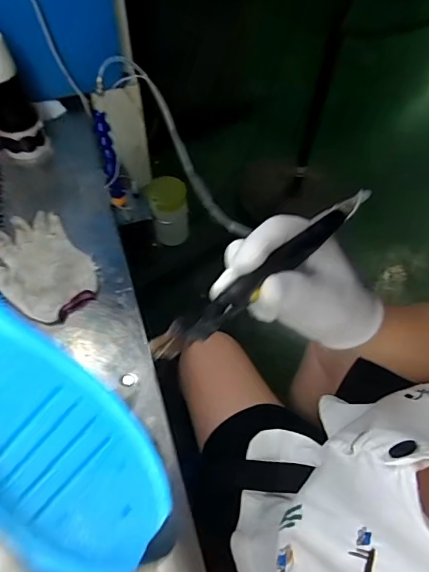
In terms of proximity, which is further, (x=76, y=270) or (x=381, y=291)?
(x=381, y=291)

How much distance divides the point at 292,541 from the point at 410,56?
1667 mm

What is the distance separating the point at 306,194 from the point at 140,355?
37.02 inches

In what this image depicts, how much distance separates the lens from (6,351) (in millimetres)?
257

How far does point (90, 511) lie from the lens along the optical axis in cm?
23.1

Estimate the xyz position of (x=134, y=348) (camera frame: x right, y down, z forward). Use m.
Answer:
(-0.114, 0.089, 0.635)

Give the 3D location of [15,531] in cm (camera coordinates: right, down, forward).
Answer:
(-9.4, 11.6, 20.8)

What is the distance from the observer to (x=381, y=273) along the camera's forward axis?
1.34 meters

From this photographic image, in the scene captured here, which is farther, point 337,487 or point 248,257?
point 337,487

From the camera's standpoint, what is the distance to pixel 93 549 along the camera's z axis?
0.717 feet

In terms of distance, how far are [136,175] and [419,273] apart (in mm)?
866

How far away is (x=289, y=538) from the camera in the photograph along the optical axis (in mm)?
312

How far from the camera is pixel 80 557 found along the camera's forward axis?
0.701 ft

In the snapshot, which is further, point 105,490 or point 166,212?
point 166,212

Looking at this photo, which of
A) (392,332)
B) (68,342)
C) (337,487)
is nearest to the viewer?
(337,487)

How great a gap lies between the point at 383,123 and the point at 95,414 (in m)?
1.82

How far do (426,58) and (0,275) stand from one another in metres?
1.55

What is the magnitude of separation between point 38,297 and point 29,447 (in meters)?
0.46

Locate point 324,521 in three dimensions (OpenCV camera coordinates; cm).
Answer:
(7.2, 15.4, 28.4)

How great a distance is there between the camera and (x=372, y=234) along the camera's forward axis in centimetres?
130.4

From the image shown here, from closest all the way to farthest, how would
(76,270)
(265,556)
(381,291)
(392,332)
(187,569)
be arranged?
1. (392,332)
2. (265,556)
3. (187,569)
4. (76,270)
5. (381,291)

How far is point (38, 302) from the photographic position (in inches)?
25.87

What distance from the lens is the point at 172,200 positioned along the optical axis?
811mm
